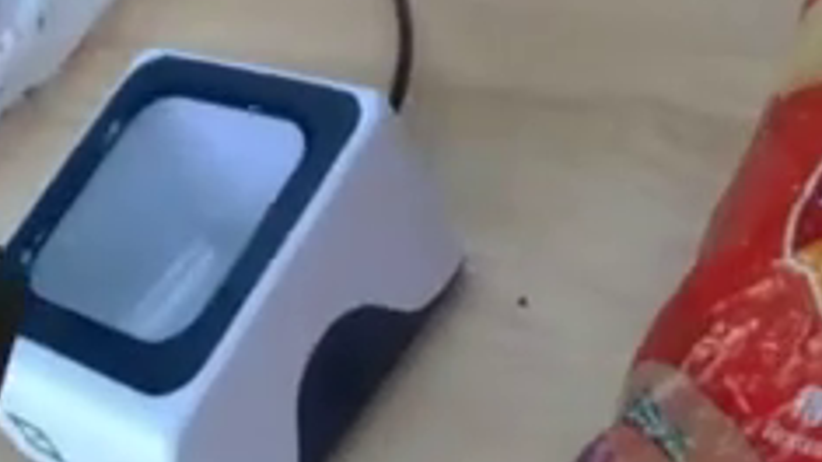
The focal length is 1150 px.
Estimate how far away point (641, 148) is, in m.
0.338
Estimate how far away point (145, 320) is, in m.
0.279
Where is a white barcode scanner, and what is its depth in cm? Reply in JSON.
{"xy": [236, 243], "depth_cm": 28.0}
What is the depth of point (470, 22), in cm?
40.1
